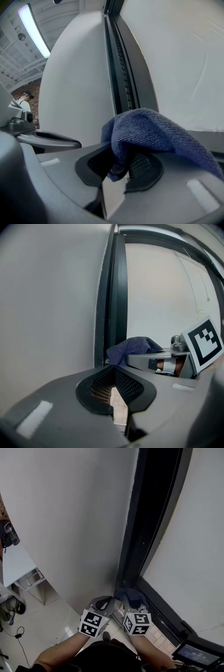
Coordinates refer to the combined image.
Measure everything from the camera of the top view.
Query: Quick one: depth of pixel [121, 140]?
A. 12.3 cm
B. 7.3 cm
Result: B. 7.3 cm
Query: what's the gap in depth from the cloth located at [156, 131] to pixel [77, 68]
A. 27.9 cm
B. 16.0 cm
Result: B. 16.0 cm
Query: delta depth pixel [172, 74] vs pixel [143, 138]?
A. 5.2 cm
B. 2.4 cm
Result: B. 2.4 cm
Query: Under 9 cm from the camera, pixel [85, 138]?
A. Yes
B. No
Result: B. No
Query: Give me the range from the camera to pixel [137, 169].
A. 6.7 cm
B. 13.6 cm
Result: A. 6.7 cm
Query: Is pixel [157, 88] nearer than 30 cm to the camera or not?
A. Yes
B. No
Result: A. Yes
